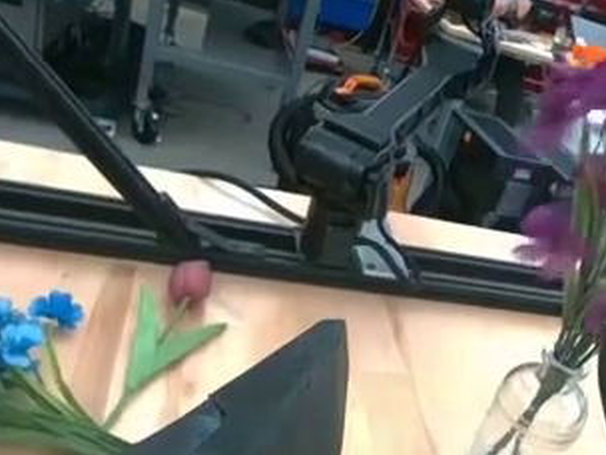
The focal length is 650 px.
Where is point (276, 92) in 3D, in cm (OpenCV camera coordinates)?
(-12.7, -71.1, 348.1)

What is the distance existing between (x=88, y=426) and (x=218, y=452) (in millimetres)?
383

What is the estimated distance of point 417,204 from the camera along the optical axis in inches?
98.43

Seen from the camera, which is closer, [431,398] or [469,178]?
[431,398]

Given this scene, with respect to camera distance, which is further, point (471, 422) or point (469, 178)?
point (469, 178)

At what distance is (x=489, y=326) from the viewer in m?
0.646

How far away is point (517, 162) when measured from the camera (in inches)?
85.17

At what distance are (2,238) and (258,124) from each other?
2.513 meters

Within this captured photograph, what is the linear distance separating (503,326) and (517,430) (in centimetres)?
23.8

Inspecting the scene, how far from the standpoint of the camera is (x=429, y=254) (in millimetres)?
706

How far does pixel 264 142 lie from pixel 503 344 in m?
2.366

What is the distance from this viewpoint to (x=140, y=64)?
262.3cm

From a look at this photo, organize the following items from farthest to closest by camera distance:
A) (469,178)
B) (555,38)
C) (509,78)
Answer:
1. (509,78)
2. (555,38)
3. (469,178)

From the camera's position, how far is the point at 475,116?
2509 millimetres

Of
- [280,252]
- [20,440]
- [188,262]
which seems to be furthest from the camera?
[280,252]

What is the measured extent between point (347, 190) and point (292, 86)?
7.395ft

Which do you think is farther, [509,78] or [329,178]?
[509,78]

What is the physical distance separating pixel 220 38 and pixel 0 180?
8.362ft

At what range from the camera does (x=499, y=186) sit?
2186mm

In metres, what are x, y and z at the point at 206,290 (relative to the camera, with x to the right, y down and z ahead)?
(-0.079, 0.053, 0.569)

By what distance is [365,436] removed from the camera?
0.482 m

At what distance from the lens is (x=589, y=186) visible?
0.951 ft

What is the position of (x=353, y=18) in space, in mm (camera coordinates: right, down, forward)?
(298, -1185, 3672)
